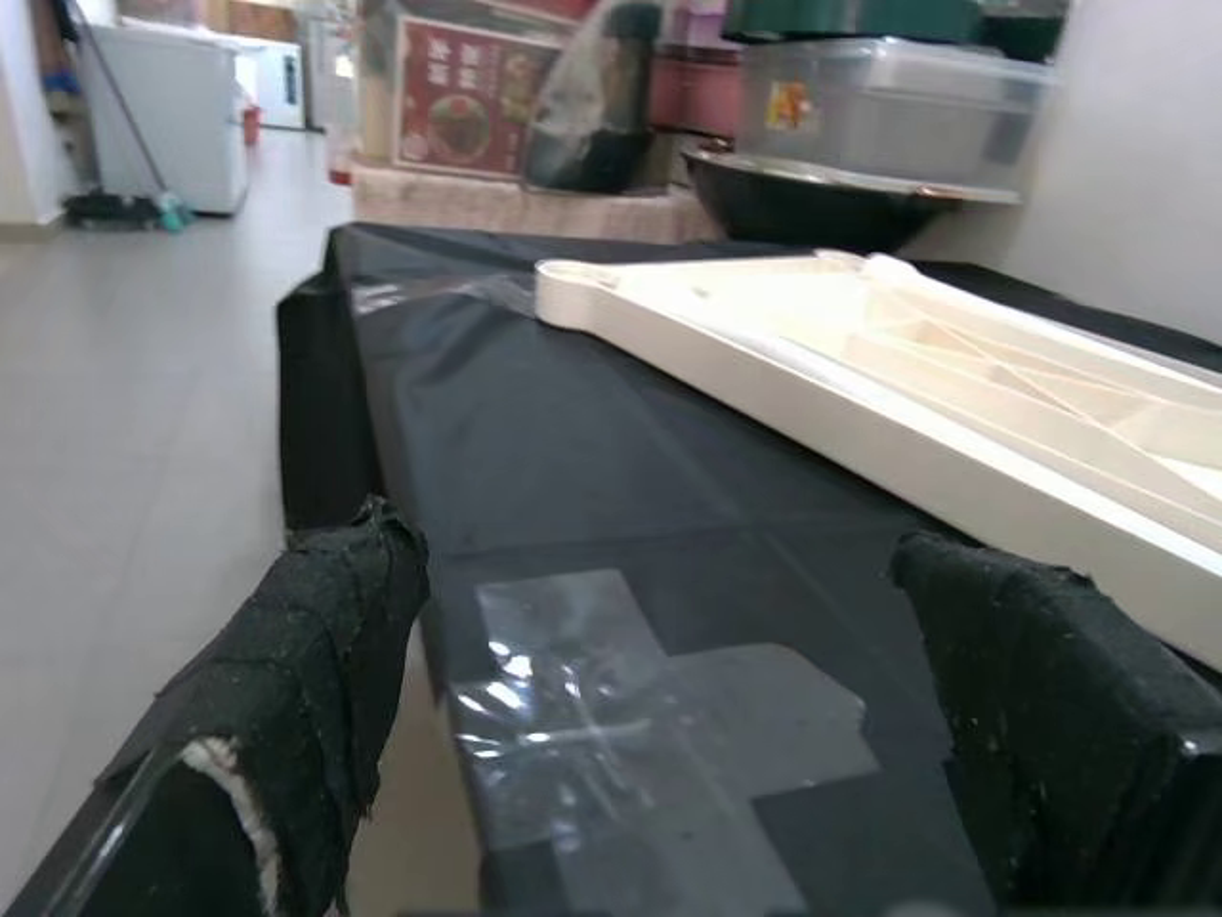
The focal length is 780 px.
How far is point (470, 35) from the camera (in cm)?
99.9
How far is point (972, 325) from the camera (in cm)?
56.8
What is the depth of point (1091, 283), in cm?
84.7
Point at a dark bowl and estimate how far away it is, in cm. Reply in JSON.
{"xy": [749, 191], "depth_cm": 90.5}
